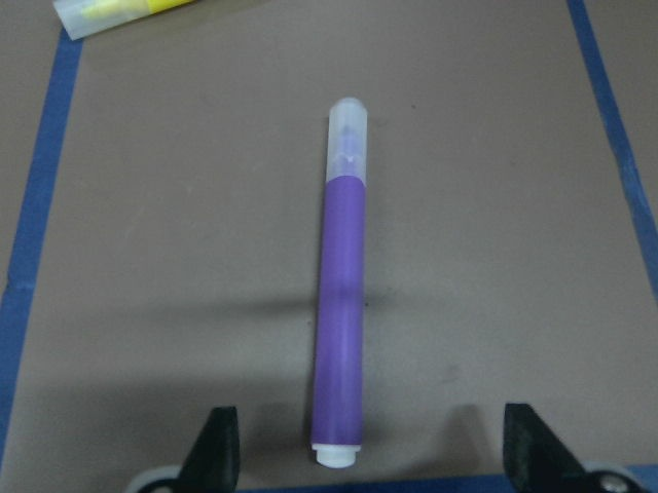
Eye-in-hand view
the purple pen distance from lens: 0.163 metres
